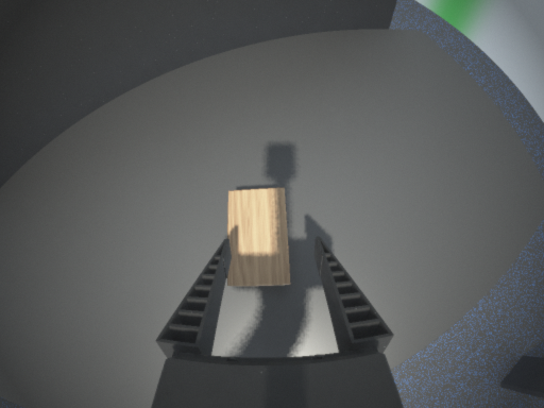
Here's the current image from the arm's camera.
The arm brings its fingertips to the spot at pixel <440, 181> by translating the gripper 23.8 cm to the right, 2.3 cm up and 10.8 cm forward.
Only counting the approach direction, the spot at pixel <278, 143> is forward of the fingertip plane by 15.5 cm.
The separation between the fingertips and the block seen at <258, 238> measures 3.7 cm.
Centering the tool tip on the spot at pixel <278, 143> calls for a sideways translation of 1.0 cm to the right.
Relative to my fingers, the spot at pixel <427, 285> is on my right.
